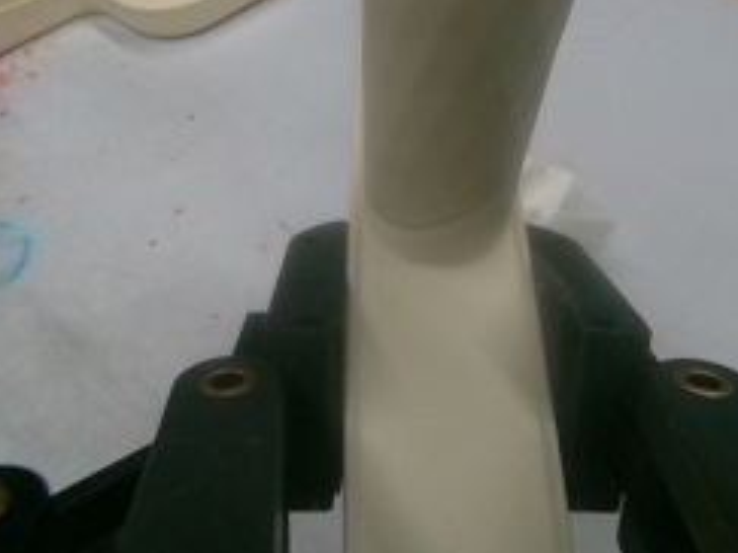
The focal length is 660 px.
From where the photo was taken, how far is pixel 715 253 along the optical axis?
252 millimetres

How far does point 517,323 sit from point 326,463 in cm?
3.1

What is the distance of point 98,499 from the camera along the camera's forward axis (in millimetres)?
68

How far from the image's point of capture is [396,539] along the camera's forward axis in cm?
7.3

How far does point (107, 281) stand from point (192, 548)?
0.741 feet

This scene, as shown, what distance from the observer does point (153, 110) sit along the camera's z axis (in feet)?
1.06

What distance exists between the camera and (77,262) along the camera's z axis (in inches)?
10.44

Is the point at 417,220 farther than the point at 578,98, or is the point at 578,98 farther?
the point at 578,98

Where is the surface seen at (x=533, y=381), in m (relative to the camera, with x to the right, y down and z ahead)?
(0.021, 0.013, 0.083)

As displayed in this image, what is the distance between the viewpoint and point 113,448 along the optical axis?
21.6 centimetres

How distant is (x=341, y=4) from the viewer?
37.6 centimetres

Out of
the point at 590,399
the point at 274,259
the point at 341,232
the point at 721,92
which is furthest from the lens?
the point at 721,92

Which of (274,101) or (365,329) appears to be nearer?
(365,329)

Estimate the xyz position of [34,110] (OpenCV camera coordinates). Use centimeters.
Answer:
(-16.7, -8.3, 32.8)

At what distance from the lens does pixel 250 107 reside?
1.053 ft

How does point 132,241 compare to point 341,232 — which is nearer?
point 341,232

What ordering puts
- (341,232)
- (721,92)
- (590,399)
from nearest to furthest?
(590,399), (341,232), (721,92)

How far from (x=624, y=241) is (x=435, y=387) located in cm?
19.9

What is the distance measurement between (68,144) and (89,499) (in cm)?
28.3

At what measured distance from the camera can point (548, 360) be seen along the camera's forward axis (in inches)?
3.48

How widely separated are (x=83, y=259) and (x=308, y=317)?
21.5cm

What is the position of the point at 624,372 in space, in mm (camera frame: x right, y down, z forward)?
(30, 11, 78)

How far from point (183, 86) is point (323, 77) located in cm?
7.2
